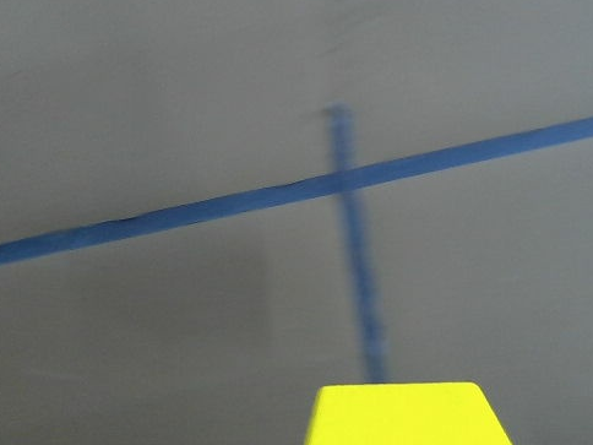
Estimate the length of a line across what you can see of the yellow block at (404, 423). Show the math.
True size ≈ 4.7 cm
Endpoints: (310, 423), (499, 423)
Apparent size = 499 - 310 = 189 px
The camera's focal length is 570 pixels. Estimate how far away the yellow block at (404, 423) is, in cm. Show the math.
Depth = focal length · true size / apparent size = 570 · 4.7 / 189 = 14.2 cm
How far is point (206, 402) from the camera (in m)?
0.292
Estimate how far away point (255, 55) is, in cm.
30.1
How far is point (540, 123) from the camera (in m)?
0.320
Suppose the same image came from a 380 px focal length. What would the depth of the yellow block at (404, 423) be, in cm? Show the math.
Depth = focal length · true size / apparent size = 380 · 4.7 / 189 = 9.4 cm
